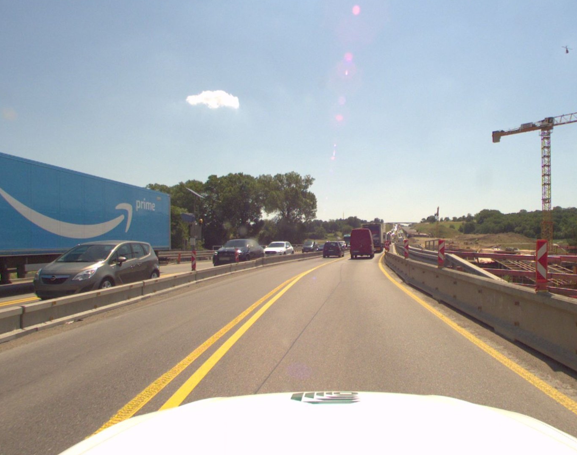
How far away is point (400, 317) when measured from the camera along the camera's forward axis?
25.9 feet

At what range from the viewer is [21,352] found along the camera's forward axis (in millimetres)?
6048

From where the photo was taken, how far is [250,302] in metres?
10.4

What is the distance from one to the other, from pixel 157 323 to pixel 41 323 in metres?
1.88

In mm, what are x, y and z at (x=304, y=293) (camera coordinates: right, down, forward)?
(517, 1880, 11735)

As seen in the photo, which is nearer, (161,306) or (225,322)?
(225,322)

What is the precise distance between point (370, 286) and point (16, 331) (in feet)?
31.2

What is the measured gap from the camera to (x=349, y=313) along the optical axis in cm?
828

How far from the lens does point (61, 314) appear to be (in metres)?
7.99

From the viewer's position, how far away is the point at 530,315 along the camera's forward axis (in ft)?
17.8

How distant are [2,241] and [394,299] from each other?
10887 mm

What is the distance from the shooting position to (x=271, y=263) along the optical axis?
25990 millimetres

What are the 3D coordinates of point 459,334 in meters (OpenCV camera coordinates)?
(2.75, 1.69, 6.32)

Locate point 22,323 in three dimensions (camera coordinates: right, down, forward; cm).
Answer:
(-432, 156, 710)

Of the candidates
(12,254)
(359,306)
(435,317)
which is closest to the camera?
(435,317)

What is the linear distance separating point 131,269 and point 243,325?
20.2ft

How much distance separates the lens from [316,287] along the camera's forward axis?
1312 centimetres

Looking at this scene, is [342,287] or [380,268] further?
[380,268]

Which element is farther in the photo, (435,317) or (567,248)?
(567,248)

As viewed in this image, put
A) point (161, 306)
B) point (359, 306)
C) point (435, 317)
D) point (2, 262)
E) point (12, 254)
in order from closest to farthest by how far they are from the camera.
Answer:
point (435, 317)
point (359, 306)
point (161, 306)
point (12, 254)
point (2, 262)

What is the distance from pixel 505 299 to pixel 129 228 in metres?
15.8

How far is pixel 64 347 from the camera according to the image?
6.23m

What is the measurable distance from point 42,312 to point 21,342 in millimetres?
979
